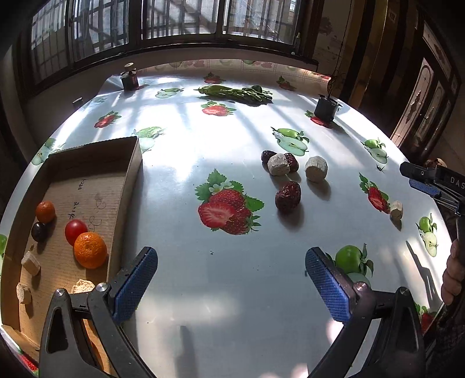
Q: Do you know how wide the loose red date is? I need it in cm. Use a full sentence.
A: From the image, the width of the loose red date is estimated at 2.6 cm.
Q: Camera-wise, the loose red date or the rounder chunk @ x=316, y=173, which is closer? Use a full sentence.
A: From the camera's viewpoint, the closer of the loose red date and the rounder chunk @ x=316, y=173 is the loose red date.
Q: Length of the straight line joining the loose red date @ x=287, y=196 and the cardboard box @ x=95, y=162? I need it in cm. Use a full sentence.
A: The actual distance between the loose red date and the cardboard box is close to 28.2 cm.
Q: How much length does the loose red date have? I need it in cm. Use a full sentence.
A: In the real world, the longest dimension of the loose red date is about 3.7 cm.
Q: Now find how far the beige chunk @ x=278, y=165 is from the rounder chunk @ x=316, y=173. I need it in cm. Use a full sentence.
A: The straight-line distance between the rounder chunk @ x=316, y=173 and the beige chunk @ x=278, y=165 is 5.9 cm.
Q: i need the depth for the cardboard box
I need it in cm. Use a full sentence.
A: The cardboard box lies at roughly 21.9 cm from the camera.
